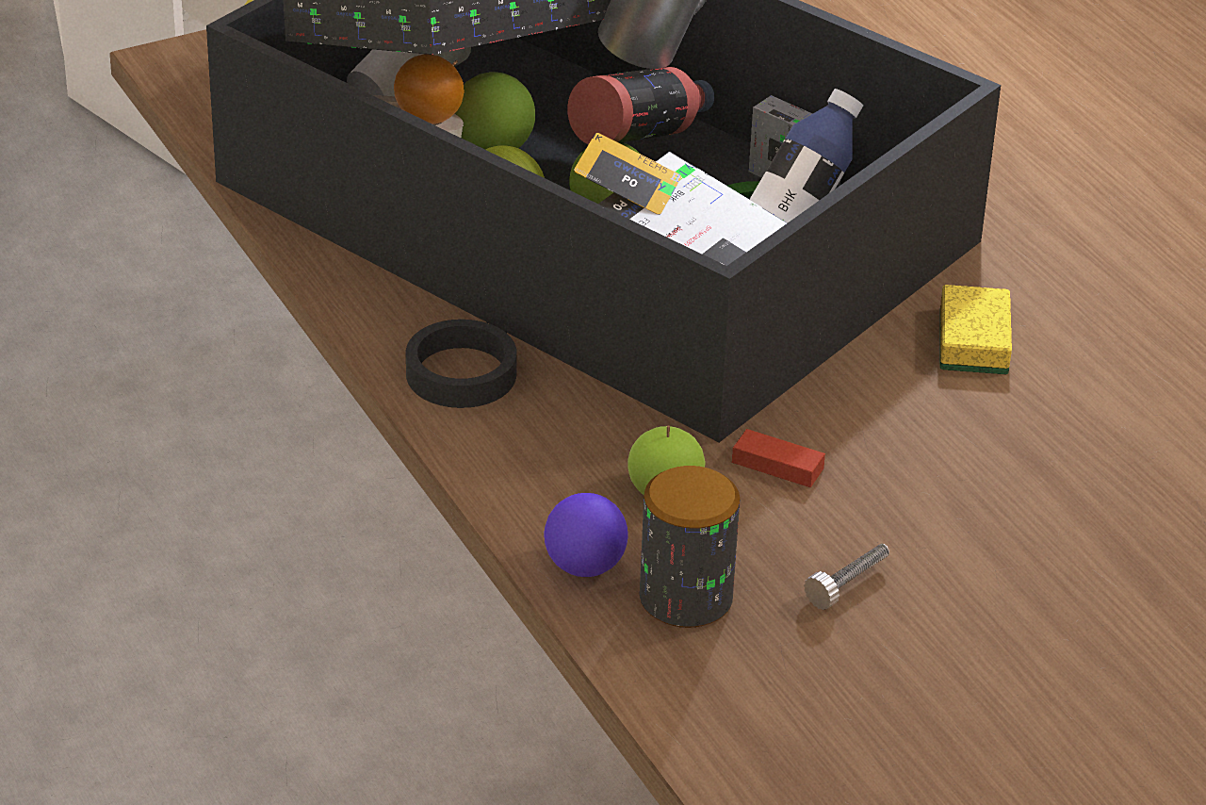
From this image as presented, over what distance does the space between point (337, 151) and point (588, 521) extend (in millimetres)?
514

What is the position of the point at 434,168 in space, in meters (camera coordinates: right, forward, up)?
(-0.146, 2.590, 0.204)

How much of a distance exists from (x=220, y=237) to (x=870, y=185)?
1646 mm

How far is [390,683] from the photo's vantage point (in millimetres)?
3325

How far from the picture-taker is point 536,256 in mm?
2557

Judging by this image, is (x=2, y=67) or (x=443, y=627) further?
(x=2, y=67)

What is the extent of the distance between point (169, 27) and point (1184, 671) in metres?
2.100

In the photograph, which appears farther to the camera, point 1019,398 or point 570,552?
point 1019,398

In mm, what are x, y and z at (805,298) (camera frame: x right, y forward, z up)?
(172, 2532, 89)

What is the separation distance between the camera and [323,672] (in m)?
3.337

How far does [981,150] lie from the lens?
2.685 metres

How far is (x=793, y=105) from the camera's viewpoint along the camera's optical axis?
2.821 meters

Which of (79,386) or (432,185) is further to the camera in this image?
(79,386)

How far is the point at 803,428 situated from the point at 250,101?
603mm

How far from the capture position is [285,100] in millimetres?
2681

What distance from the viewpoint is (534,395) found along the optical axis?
256.2cm

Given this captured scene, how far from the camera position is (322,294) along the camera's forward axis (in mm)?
2670
